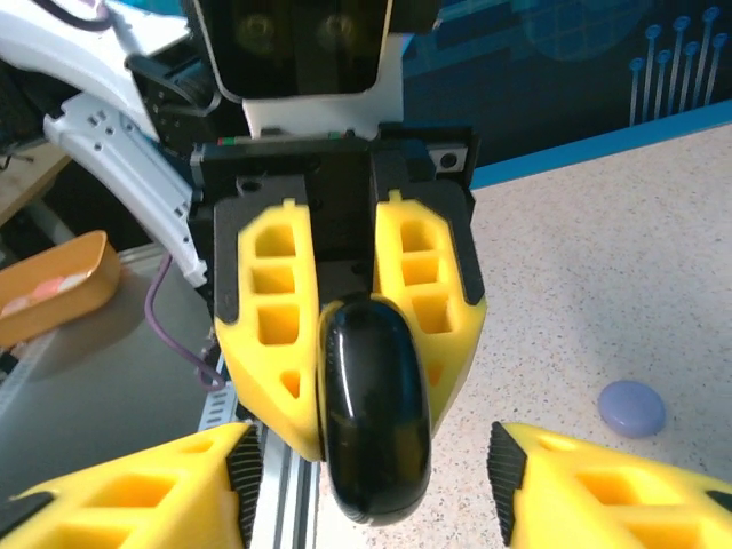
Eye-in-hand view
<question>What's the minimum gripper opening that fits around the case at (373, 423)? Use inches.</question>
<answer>About 0.7 inches</answer>
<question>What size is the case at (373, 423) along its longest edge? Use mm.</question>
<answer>About 41 millimetres</answer>
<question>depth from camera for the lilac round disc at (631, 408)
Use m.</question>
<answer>About 0.366 metres</answer>
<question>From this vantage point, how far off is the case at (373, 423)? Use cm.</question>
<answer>About 7.8 centimetres</answer>
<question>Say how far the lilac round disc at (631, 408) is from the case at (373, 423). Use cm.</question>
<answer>About 37.0 centimetres</answer>
